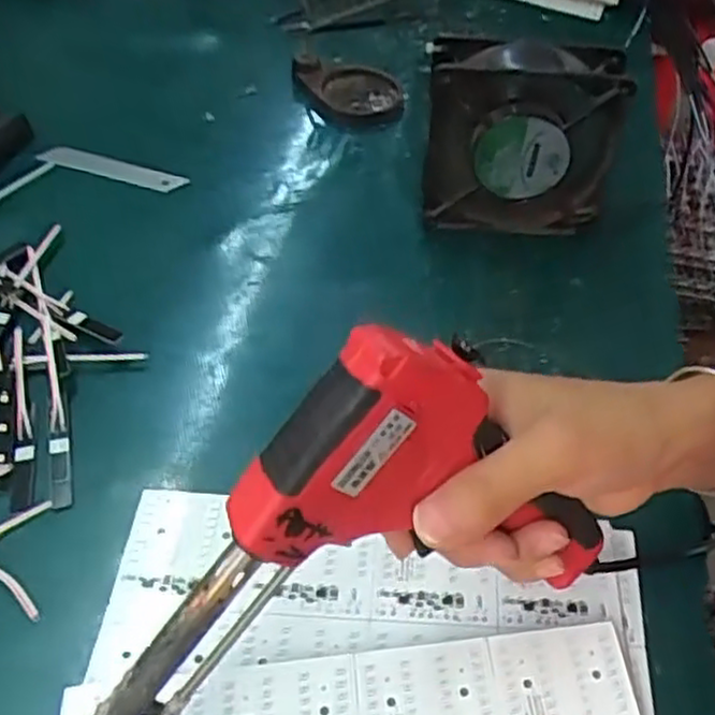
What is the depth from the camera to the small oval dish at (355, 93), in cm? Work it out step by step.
Opposite edges: (292, 83), (404, 103)
Actual size across the line of sight: about 9.1 cm
Size in pixels = sqrt((404 - 292)^2 + (103 - 83)^2) = 114 px
Focal length: about 770 px
Depth = focal length * actual size / size in pixels = 770 * 9.1 / 114 = 61.5 cm
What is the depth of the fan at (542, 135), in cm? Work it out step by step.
Opposite edges: (429, 91), (636, 91)
Actual size across the line of sight: about 13.4 cm
Size in pixels = 636 - 429 = 207 px
Depth = focal length * actual size / size in pixels = 770 * 13.4 / 207 = 49.8 cm
